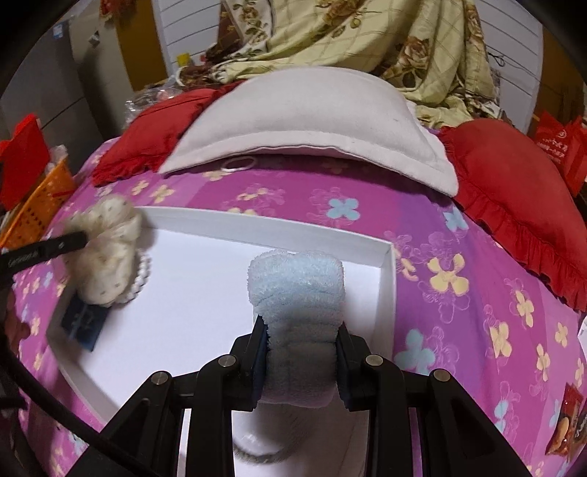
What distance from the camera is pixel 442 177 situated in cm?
20.4

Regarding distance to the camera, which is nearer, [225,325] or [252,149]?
[225,325]

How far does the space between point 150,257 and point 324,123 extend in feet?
0.807

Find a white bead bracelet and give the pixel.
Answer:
[141,273]

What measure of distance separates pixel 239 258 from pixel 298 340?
129 mm

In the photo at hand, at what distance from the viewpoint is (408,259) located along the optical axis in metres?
0.190

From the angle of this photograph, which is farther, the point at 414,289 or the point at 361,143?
the point at 361,143

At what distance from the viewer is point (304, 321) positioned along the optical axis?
9.4 centimetres

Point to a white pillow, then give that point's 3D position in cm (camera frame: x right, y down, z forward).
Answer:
[308,121], at (1.5, -16.0, 22.5)

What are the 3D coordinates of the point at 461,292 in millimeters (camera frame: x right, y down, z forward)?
(149, 29, 162)

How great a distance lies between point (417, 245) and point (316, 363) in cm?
16.8

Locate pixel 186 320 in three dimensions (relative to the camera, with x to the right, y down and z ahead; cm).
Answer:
(-9.3, 5.1, 17.1)

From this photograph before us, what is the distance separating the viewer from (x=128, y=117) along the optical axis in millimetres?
527

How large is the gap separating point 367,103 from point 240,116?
16.1 cm

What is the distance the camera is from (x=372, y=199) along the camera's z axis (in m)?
0.241

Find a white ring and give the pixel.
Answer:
(239, 164)

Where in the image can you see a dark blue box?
[83, 321]

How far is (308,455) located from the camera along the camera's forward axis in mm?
109

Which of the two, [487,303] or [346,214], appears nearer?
[487,303]

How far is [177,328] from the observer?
0.550 feet

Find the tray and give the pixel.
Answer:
(389, 286)

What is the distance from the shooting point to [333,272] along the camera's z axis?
0.105 m

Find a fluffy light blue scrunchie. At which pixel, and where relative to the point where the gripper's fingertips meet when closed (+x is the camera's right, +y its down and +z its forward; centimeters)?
(297, 290), offset (0.0, -2.3, -2.9)
